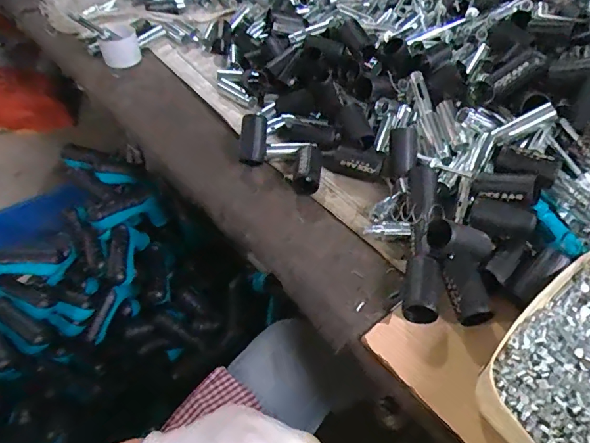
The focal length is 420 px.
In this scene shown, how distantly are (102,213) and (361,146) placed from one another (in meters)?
0.402

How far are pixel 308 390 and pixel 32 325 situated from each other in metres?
0.395

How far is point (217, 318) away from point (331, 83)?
0.399 m

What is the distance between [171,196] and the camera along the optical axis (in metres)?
0.710

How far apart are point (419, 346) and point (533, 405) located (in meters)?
0.102

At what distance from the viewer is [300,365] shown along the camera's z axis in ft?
1.766

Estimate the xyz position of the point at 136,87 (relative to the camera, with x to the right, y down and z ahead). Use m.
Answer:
(-0.251, -0.212, 0.671)

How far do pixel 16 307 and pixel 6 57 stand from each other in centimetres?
134.1

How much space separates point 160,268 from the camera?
0.756 m

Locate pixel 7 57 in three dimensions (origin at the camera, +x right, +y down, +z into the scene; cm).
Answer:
(-105.3, -60.1, 155.5)

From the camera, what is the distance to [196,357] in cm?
67.3

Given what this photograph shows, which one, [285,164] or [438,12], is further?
[438,12]

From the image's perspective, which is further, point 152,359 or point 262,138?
point 152,359

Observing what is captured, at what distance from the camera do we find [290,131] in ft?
1.978

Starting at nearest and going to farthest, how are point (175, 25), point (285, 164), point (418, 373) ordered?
point (418, 373) → point (285, 164) → point (175, 25)

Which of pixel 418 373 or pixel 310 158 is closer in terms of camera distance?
pixel 418 373

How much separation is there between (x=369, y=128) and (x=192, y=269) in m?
0.395

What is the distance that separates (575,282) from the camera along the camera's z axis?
416 mm

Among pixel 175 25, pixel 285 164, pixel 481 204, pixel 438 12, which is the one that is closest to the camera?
pixel 481 204

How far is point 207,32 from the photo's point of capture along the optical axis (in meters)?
0.792

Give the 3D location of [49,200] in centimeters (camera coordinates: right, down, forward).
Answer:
(-57.7, -4.9, 99.8)

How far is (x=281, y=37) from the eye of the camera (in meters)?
0.701

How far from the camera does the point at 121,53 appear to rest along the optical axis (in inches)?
28.94
